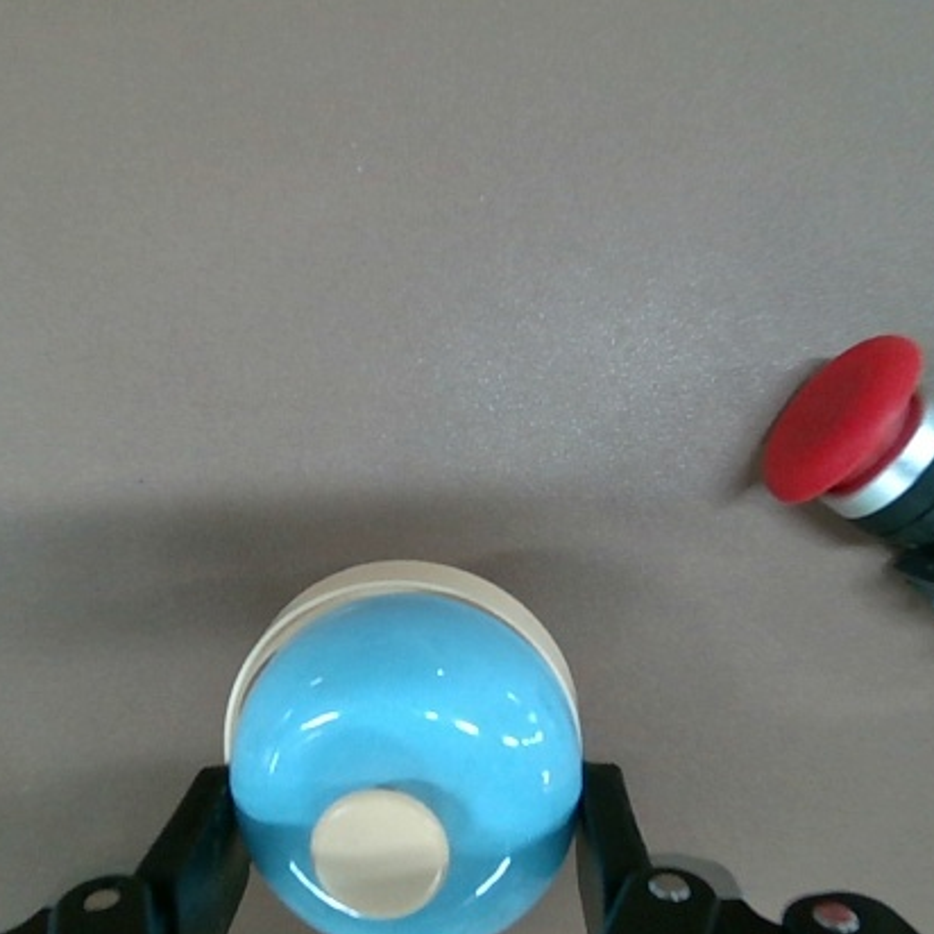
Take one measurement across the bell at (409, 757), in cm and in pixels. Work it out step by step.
Physical span ≈ 5.4 cm
Edge pixels: (232, 793), (581, 724)
Span in pixels = √((581 − 232)² + (793 − 724)²) = 356 px
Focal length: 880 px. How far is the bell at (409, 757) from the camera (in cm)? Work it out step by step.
Distance = focal length × physical span / span in pixels = 880 × 5.4 / 356 = 13.3 cm
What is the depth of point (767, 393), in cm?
18.5
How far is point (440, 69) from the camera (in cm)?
18.3
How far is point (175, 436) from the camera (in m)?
0.186
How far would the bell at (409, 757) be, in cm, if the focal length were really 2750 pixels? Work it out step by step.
Distance = focal length × physical span / span in pixels = 2750 × 5.4 / 356 = 41.7 cm
